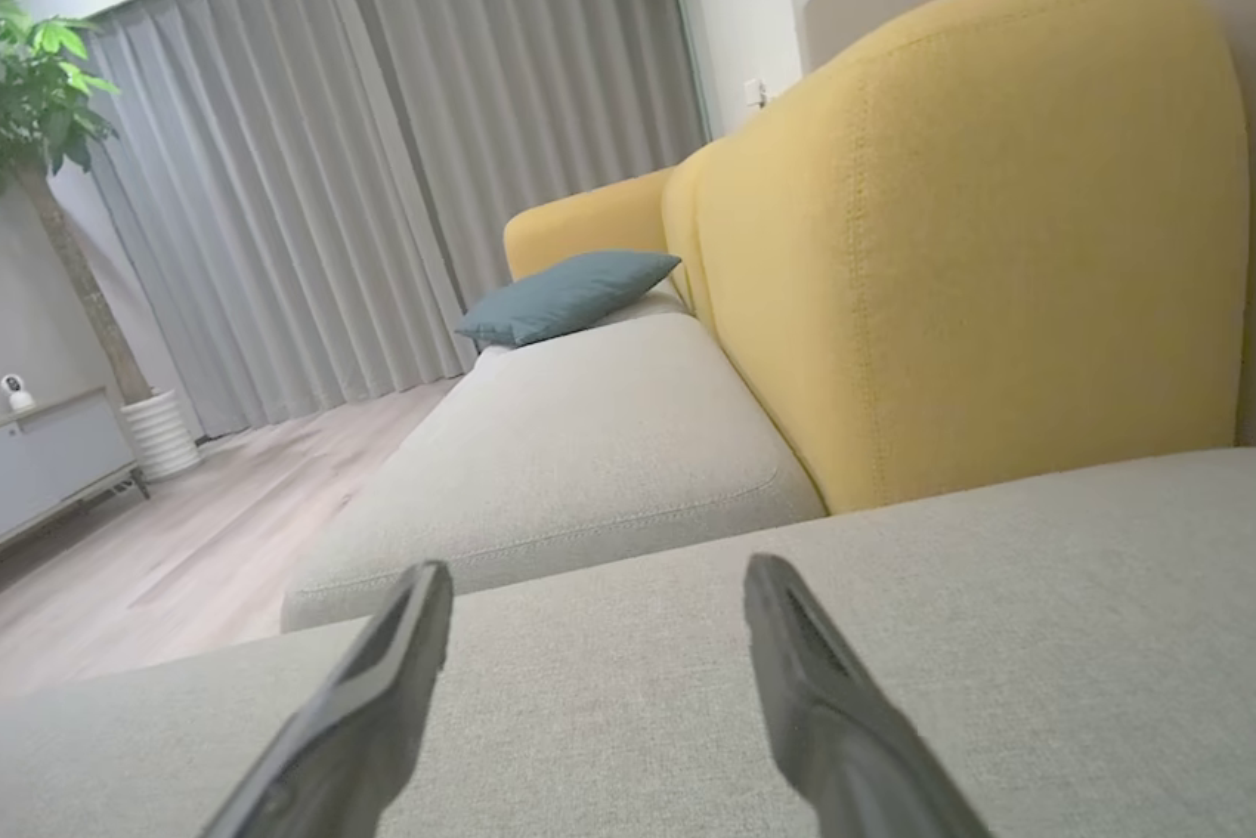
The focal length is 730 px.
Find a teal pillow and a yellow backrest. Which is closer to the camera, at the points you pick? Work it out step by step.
Teal pillow: at (550, 303), depth ≈ 172.9 cm
Yellow backrest: at (977, 203), depth ≈ 50.0 cm
Comparison: 50.0 < 172.9
Closer: yellow backrest
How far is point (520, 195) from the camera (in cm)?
358.3
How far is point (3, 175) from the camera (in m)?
2.940
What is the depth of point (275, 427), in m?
3.954
